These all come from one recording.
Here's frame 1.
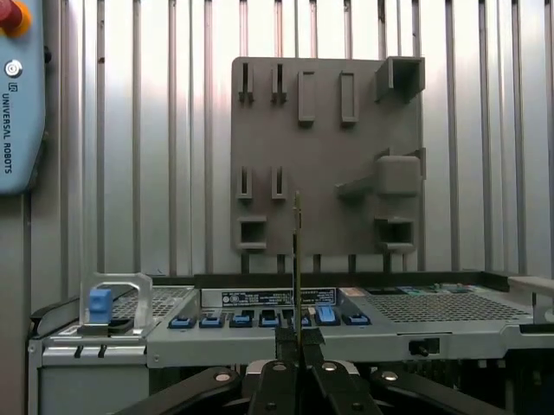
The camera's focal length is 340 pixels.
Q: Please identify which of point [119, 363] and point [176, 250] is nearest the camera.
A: Point [119, 363]
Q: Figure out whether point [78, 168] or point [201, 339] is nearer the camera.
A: Point [201, 339]
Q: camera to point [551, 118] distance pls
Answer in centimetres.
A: 40 cm
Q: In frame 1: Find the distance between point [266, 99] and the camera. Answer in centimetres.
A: 38 cm
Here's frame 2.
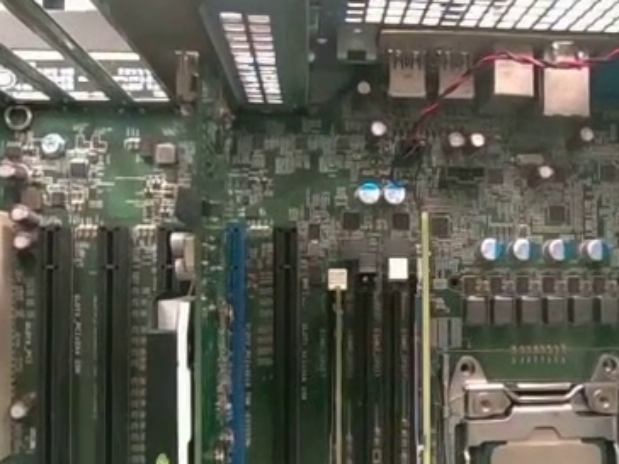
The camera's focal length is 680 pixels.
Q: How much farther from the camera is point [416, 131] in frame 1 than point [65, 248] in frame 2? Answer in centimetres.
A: 14 cm
